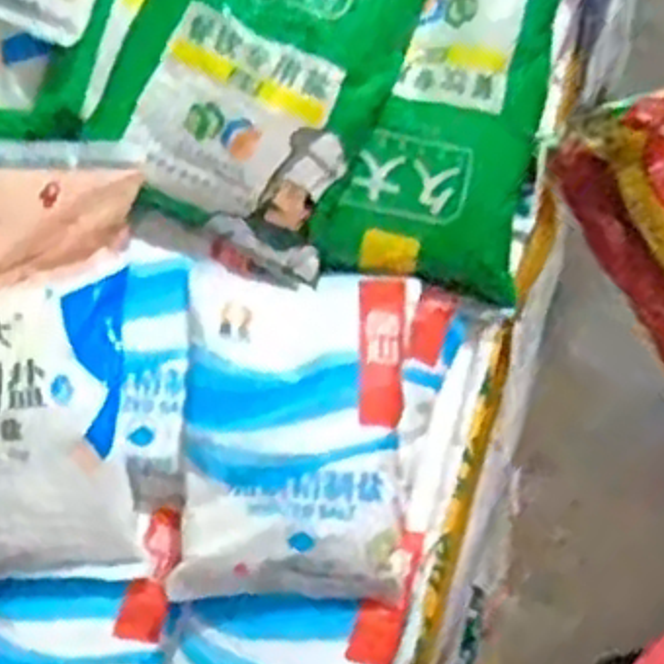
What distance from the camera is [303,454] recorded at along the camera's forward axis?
581mm

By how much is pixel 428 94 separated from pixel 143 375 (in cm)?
20.5

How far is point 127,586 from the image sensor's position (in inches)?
24.24

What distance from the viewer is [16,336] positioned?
0.581 m

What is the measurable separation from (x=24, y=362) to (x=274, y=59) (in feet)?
0.621

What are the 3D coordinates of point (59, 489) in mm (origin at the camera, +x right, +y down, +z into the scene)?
(-132, 76, 583)

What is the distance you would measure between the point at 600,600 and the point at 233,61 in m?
0.835

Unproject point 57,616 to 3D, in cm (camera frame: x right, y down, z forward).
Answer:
(-13.9, 14.5, 61.2)

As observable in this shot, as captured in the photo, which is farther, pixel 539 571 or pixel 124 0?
pixel 539 571

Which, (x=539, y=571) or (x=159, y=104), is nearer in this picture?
(x=159, y=104)

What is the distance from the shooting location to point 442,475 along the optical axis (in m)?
0.632

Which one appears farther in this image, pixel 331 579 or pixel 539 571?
pixel 539 571

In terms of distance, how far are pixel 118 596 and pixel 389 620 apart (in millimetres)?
141

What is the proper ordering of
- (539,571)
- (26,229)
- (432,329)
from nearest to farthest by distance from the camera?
1. (26,229)
2. (432,329)
3. (539,571)

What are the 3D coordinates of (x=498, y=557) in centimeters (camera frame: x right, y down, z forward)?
(17.5, 23.5, 122.6)

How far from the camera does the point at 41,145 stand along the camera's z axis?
592mm

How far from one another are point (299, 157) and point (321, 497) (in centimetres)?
16.7

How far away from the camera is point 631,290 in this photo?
0.348 m

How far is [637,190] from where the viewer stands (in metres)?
0.331

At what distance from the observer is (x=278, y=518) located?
57.8cm

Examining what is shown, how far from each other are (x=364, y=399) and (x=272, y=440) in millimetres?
50

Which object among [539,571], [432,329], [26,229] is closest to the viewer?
[26,229]

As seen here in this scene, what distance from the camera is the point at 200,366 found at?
59.7cm
